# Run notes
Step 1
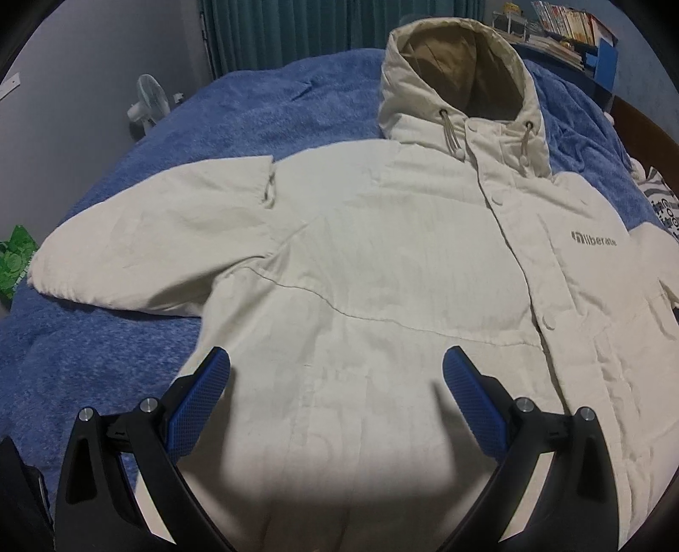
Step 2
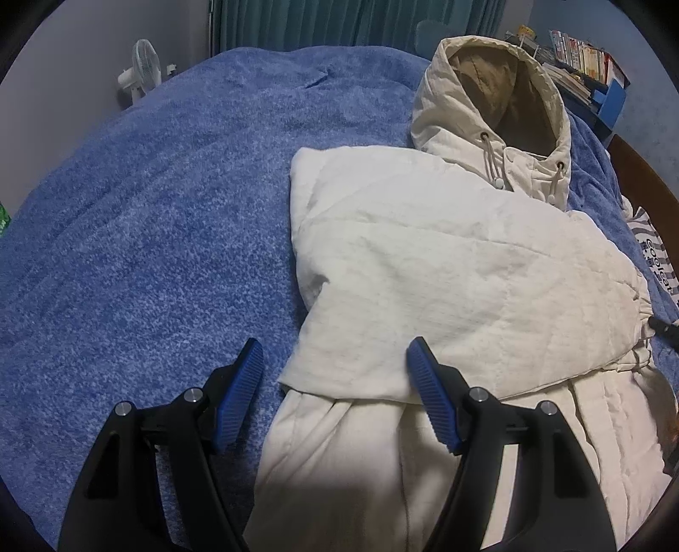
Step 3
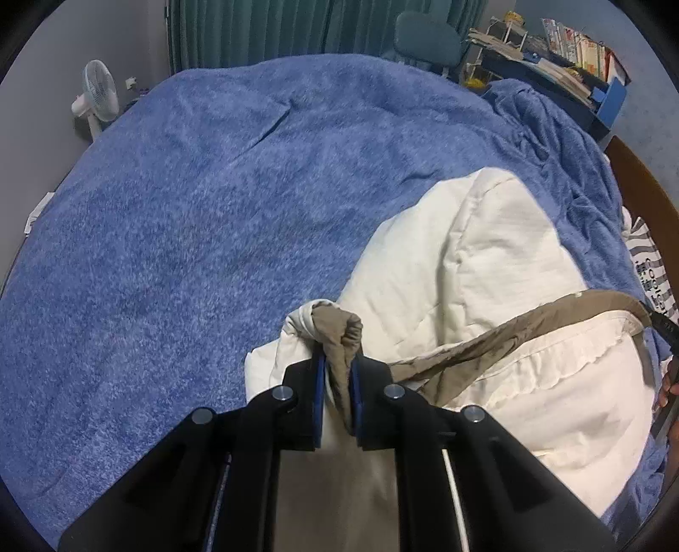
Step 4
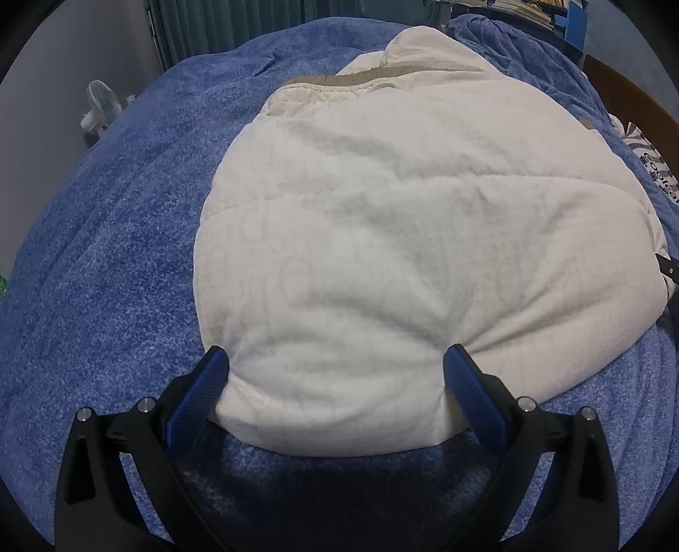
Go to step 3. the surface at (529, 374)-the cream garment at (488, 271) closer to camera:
surface at (529, 374)
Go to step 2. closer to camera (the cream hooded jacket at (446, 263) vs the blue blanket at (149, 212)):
cream hooded jacket
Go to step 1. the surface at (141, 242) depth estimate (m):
0.186
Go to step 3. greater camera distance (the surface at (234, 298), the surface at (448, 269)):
surface at (234, 298)
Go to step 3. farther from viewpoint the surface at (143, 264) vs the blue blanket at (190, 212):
blue blanket at (190, 212)
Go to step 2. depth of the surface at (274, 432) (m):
0.098
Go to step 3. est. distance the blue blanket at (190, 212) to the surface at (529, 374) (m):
0.337
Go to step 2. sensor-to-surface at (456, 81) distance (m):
0.252
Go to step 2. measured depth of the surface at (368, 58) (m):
0.526
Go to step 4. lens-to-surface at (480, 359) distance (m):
0.105
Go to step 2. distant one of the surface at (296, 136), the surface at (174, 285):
surface at (296, 136)
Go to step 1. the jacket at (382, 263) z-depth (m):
0.194
